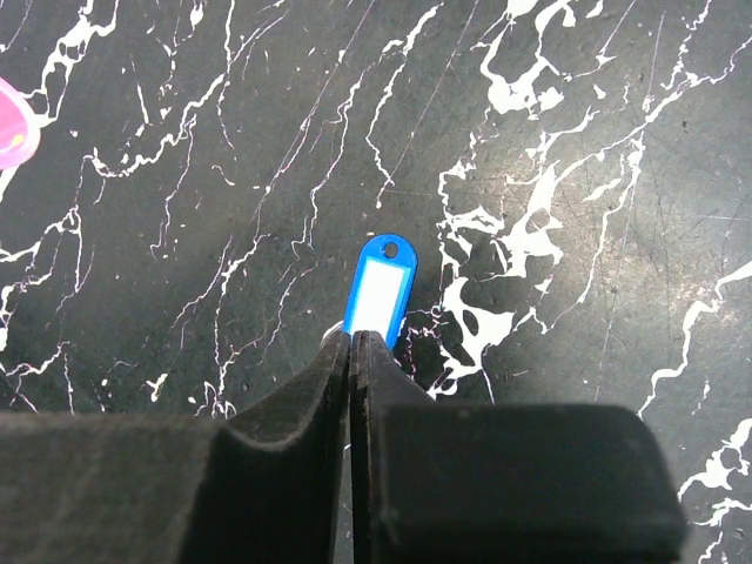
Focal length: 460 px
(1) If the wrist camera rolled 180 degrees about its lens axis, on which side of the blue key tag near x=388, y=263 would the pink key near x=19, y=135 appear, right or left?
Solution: Right.
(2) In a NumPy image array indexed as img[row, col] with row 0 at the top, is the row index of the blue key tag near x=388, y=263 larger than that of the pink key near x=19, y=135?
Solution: Yes.
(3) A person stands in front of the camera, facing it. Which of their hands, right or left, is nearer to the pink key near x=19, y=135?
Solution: Right.
